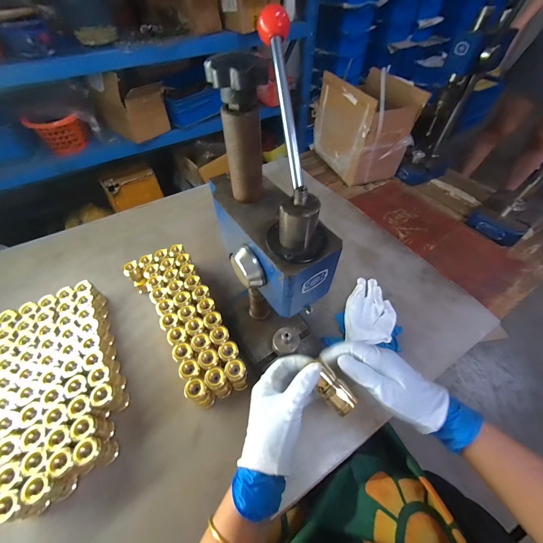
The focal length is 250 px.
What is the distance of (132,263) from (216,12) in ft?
3.483

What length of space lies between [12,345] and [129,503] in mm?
329

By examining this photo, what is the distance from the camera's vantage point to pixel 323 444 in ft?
1.313

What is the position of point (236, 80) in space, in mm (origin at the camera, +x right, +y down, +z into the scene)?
(-24, -131, 172)

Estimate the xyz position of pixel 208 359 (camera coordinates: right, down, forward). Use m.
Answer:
(-0.102, 0.144, 0.410)

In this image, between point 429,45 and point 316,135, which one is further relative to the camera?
point 429,45

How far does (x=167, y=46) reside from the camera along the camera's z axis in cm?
91.4

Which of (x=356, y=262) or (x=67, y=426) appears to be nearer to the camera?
(x=67, y=426)

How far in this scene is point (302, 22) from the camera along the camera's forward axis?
113.8 centimetres

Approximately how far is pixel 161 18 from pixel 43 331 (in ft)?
4.186

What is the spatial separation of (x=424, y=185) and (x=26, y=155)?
1.489 meters

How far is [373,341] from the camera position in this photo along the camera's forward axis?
1.517 ft

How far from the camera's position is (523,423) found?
881 mm

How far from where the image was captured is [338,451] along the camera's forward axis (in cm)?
39.8

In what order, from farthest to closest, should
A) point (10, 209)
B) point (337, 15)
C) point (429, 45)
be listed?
point (429, 45)
point (337, 15)
point (10, 209)

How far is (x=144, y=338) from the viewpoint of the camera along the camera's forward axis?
0.500 metres

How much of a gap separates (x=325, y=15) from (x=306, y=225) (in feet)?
5.535

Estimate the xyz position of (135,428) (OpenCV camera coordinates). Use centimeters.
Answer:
(-22.2, 25.6, 41.1)

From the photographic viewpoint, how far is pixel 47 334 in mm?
448

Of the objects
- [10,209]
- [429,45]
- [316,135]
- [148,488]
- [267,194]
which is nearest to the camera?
[267,194]

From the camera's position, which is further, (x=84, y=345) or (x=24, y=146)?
(x=24, y=146)

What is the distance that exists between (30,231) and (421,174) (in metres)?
1.715

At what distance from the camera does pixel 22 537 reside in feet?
1.104
